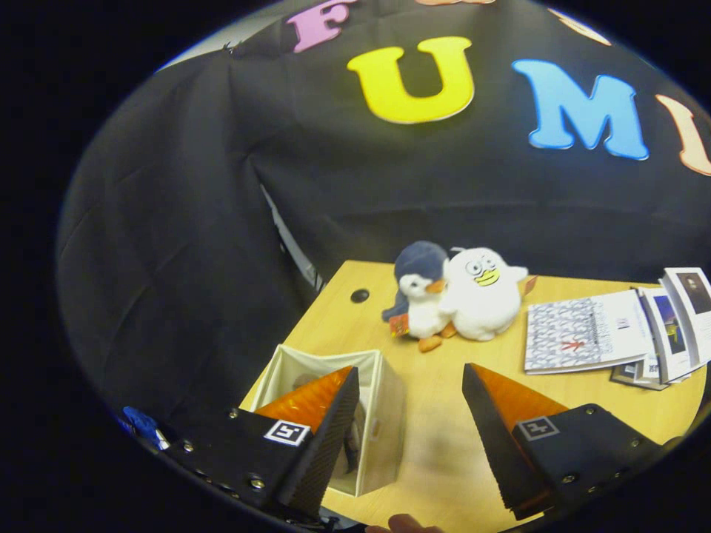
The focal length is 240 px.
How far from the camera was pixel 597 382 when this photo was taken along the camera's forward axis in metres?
0.21

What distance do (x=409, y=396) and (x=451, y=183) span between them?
1.870 feet

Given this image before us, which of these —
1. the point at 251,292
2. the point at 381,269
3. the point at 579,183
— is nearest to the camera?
the point at 579,183

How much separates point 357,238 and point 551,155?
64.8 cm

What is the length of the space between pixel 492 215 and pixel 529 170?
0.572 ft

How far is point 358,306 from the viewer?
63.7 centimetres

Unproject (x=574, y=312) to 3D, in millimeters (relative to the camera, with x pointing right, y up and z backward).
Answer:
(402, -97, -310)

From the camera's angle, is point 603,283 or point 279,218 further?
point 279,218

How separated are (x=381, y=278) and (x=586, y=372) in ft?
1.95

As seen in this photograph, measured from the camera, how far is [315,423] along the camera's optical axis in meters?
0.08

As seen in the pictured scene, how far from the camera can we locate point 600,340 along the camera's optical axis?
228 mm

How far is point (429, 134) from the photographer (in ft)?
1.62

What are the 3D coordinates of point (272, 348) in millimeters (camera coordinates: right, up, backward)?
(-383, -397, -972)

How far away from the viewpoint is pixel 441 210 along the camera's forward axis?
2.011 ft

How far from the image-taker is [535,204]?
45.9cm

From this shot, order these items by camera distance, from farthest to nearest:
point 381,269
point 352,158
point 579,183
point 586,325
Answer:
point 381,269
point 352,158
point 579,183
point 586,325

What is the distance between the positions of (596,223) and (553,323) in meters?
0.34

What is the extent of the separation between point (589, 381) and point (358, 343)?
50.3cm

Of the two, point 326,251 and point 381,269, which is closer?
point 381,269

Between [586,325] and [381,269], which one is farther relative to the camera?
[381,269]

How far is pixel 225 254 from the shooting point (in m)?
0.81

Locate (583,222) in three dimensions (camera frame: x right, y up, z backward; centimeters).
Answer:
(54.9, 13.9, -39.4)

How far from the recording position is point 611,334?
21.6 cm
